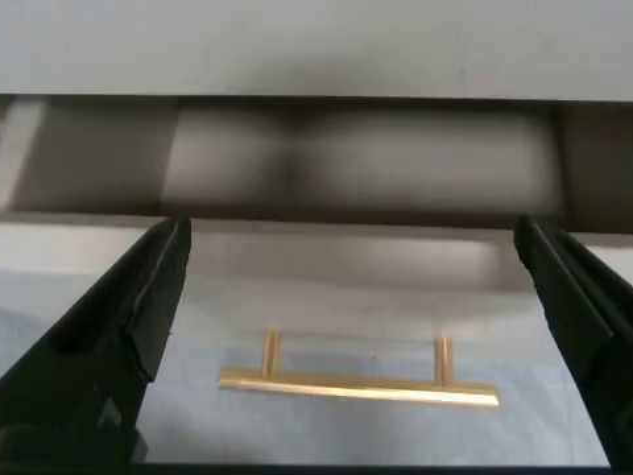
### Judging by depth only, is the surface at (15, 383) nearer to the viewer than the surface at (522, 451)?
yes

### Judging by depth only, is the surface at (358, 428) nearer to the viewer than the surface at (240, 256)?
no

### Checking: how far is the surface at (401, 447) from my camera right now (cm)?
62.5

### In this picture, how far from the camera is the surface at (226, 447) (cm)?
65.5

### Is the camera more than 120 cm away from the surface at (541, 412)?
no

